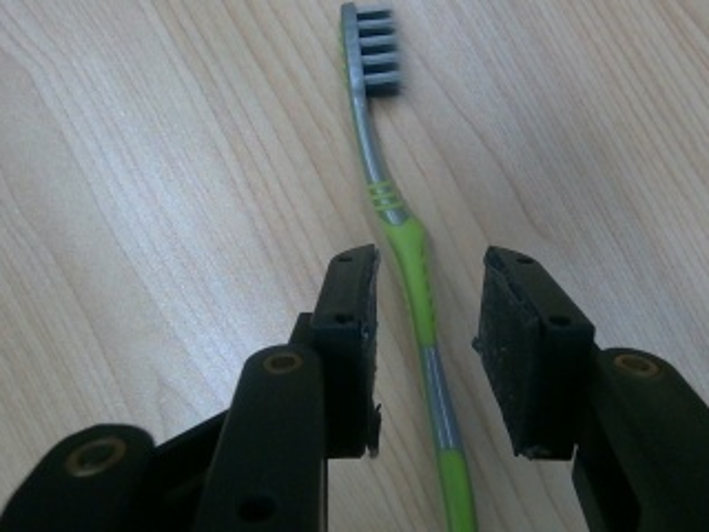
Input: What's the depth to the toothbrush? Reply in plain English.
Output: The toothbrush lies at roughly 14.2 centimetres from the camera.
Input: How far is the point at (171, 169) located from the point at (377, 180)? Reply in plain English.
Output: The distance from the point at (171, 169) to the point at (377, 180) is 6.5 centimetres.
